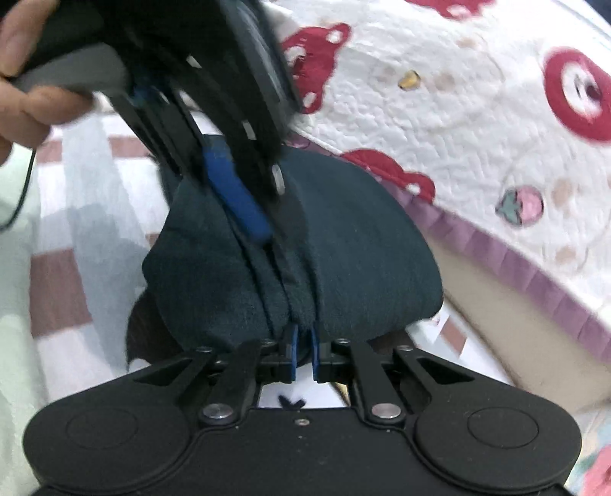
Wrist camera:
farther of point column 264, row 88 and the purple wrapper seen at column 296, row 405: no purple wrapper in view
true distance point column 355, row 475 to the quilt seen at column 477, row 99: 49cm
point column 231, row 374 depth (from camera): 7cm
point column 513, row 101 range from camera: 29cm
